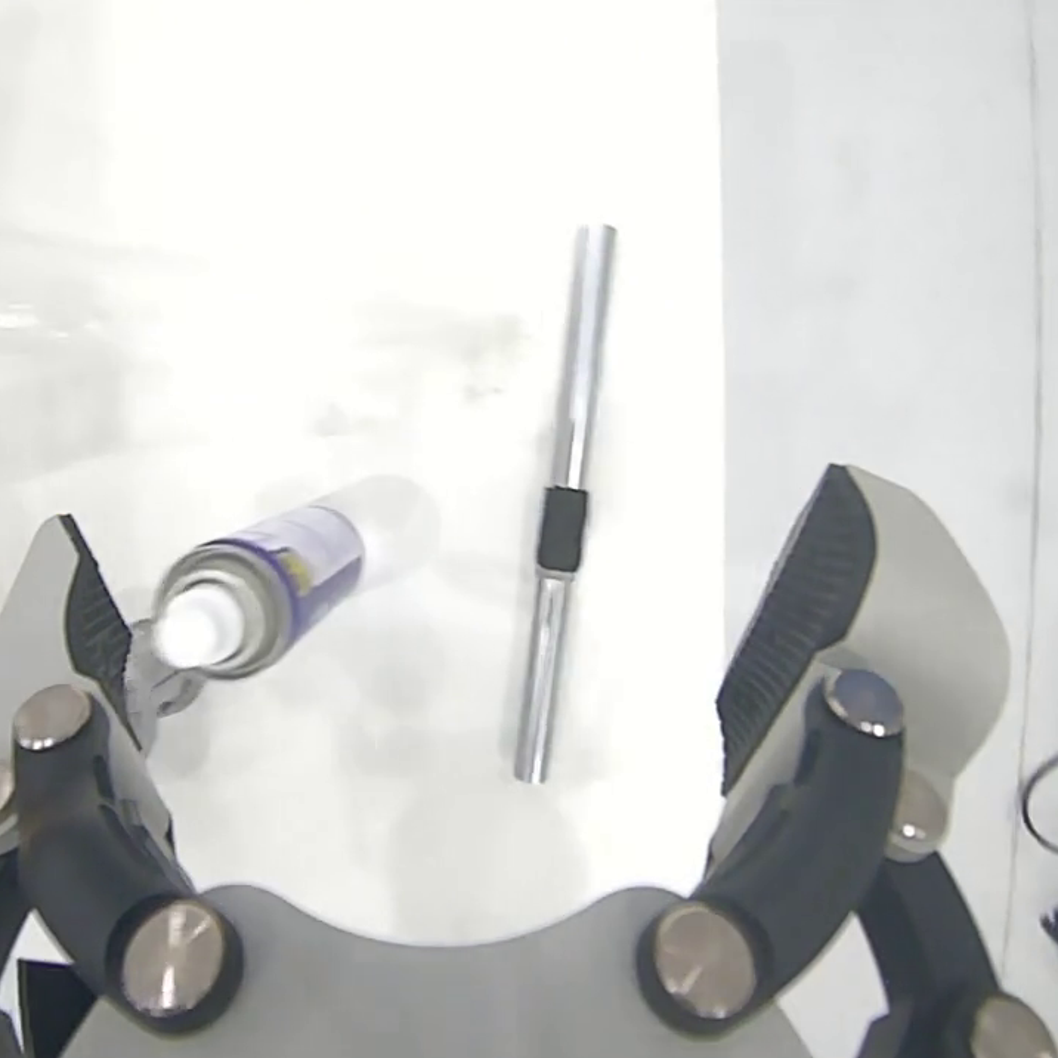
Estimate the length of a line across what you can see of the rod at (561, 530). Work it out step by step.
Real size ≈ 22.6 cm
Opposite edges: (529, 782), (601, 224)
Size in pixels = √((601 - 529)² + (782 - 224)²) = 563 px
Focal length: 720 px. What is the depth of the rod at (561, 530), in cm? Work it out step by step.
Depth = focal length × real size / size in pixels = 720 × 22.6 / 563 = 28.9 cm
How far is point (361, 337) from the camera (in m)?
0.30
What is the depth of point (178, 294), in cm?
31.3
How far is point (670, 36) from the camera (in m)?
0.28
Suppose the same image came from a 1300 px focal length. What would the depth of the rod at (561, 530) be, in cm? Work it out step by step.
Depth = focal length × real size / size in pixels = 1300 × 22.6 / 563 = 52.2 cm
